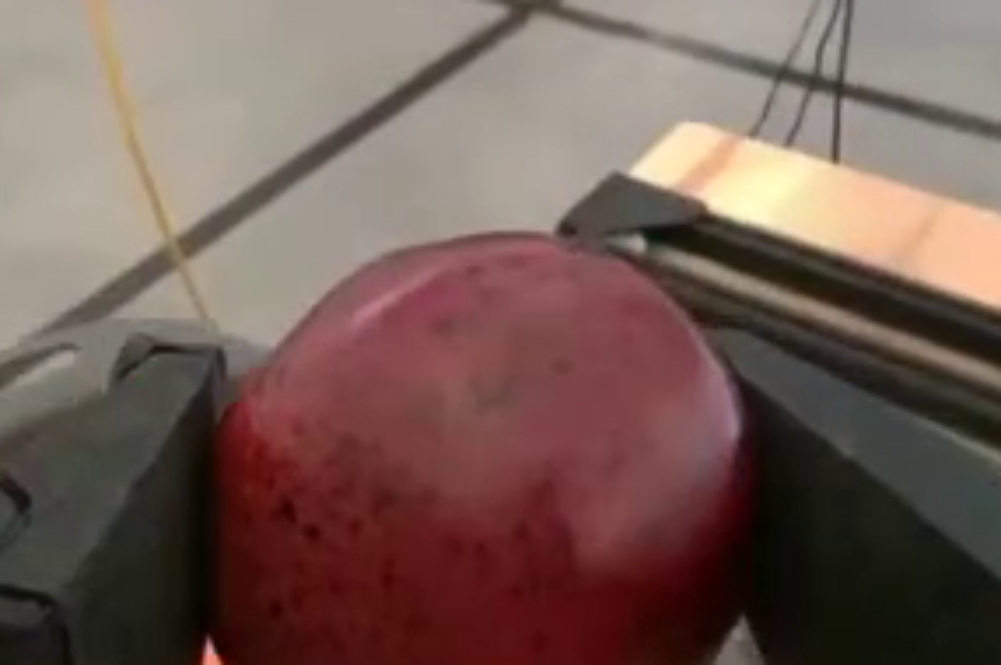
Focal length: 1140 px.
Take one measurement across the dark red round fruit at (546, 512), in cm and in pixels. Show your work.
Physical size: about 4.0 cm
Endpoints: (218, 512), (750, 512)
Size in the image = 750 - 218 = 532 px
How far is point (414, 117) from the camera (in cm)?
253.3
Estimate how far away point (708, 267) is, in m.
0.617
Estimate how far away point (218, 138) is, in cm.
255.1
